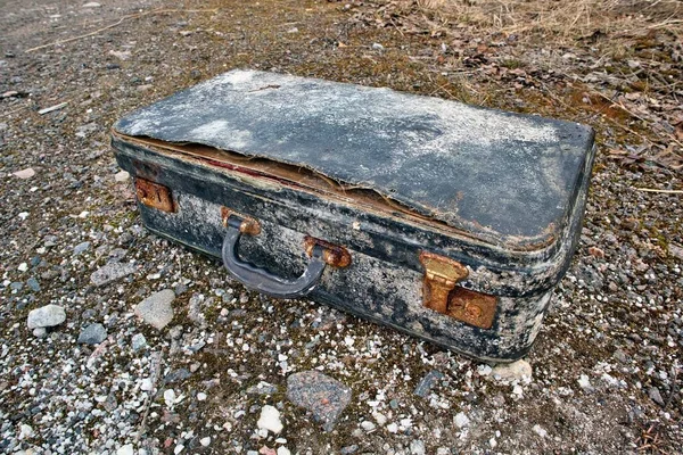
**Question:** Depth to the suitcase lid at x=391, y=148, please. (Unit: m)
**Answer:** About 0.717 m from the camera.

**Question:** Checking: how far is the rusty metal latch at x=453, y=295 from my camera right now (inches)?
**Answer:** Close to 26.1 in.

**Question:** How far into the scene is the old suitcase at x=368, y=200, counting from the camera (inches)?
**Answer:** Estimated at 25.8 in.

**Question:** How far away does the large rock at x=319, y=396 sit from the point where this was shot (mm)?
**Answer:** About 691 mm.

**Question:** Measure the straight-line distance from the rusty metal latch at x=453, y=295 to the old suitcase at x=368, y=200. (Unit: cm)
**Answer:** They're about 12.7 cm apart.

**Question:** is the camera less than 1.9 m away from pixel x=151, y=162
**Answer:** Yes

